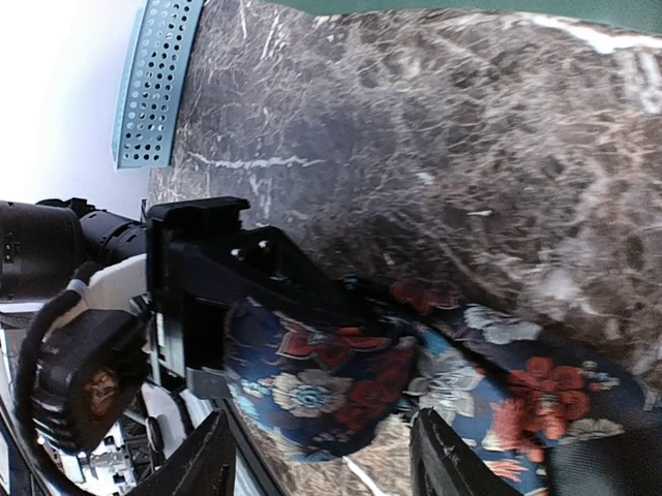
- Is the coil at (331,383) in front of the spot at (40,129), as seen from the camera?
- Yes.
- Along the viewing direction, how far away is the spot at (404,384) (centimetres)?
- Approximately 12.9 centimetres.
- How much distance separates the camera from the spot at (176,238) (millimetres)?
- Somewhere near 146 millimetres.
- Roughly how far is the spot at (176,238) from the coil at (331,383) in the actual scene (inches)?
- Somewhere around 3.5 inches.
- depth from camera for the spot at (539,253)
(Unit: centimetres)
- 10.4 centimetres.
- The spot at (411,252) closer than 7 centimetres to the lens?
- No.
